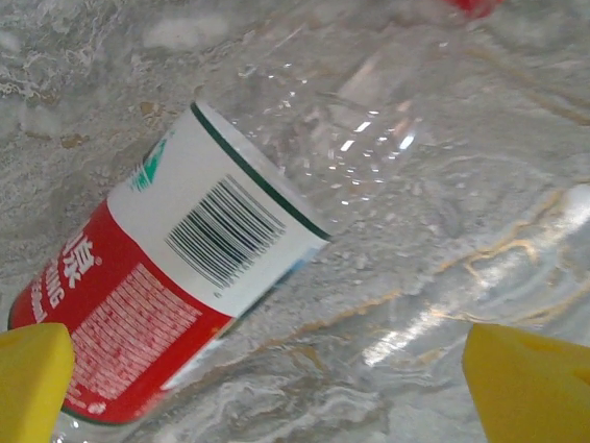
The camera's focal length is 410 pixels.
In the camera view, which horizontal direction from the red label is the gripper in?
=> right
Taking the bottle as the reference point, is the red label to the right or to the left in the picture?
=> left
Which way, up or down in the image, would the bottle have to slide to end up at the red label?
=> down
